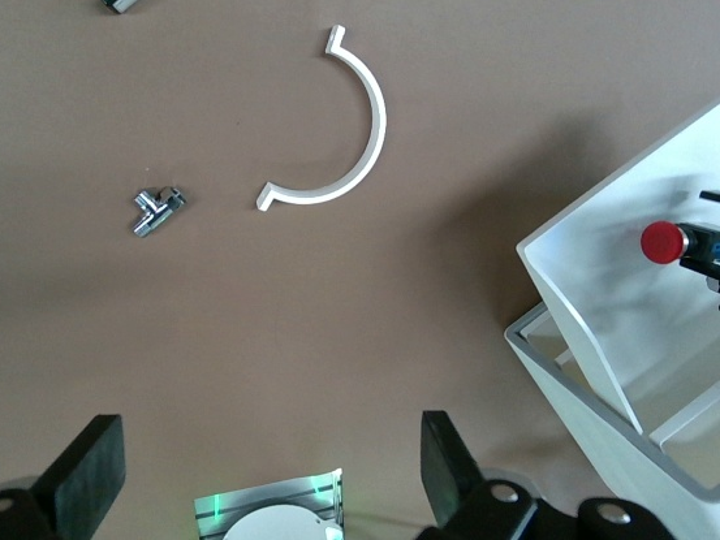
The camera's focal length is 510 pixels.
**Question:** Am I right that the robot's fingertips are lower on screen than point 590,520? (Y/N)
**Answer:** N

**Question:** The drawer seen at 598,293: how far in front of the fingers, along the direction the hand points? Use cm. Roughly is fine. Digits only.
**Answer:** 31

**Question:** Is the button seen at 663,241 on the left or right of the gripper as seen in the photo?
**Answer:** right

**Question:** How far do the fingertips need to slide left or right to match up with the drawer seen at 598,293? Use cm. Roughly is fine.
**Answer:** 29 to the right

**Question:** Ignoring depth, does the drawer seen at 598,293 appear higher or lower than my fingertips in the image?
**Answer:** higher

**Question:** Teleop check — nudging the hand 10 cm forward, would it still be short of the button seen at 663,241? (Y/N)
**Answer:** Y

